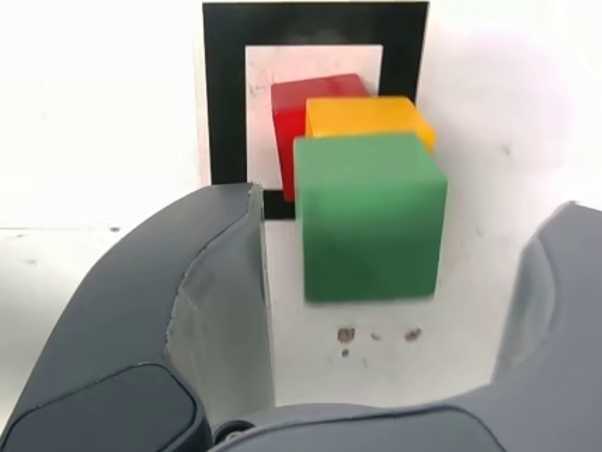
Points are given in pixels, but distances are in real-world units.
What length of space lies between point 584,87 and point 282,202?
5.95 inches

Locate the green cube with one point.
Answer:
(368, 212)

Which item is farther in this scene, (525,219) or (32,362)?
(32,362)

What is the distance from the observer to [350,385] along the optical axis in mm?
349

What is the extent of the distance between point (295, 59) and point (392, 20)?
1.77 inches

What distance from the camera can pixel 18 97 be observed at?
0.246 m

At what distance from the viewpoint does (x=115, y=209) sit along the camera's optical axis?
27.8 centimetres

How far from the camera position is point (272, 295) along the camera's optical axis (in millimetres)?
312

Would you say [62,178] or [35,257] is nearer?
[62,178]

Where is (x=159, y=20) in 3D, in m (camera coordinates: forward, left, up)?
(0.236, 0.062, 0.090)

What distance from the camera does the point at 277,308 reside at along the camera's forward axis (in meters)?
0.316

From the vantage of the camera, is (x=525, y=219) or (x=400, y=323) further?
(x=400, y=323)

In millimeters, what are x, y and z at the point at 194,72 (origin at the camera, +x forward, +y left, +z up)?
(248, 49, 70)

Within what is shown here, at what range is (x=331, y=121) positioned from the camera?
0.638ft

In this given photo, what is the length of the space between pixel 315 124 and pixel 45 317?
21.3 cm

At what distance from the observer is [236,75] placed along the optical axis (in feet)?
0.820

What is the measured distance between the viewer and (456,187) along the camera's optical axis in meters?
0.286

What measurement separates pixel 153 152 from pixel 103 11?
2.62 inches
